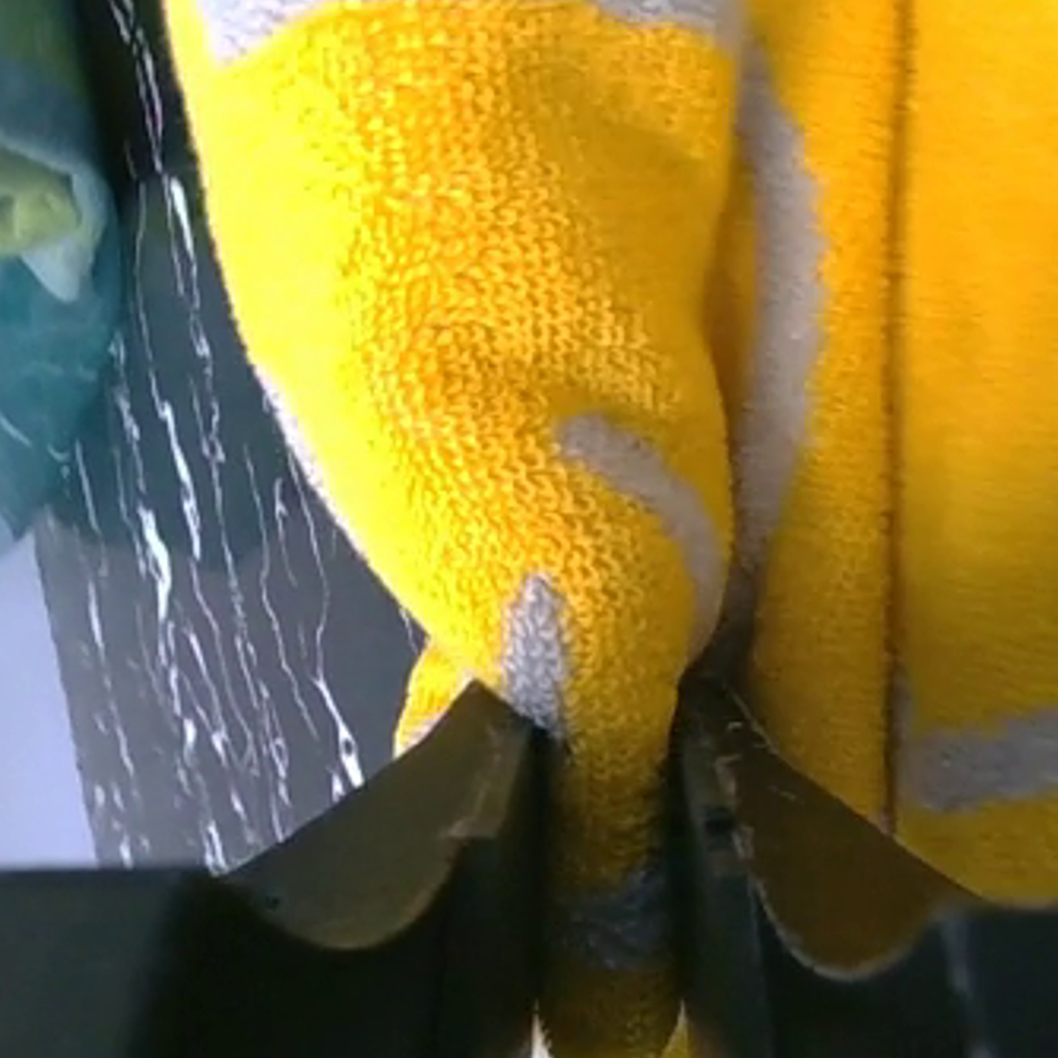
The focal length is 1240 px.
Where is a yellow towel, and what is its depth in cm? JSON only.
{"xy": [533, 26], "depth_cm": 11.5}
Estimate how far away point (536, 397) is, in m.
0.11
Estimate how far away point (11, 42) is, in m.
0.38
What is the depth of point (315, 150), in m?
0.12
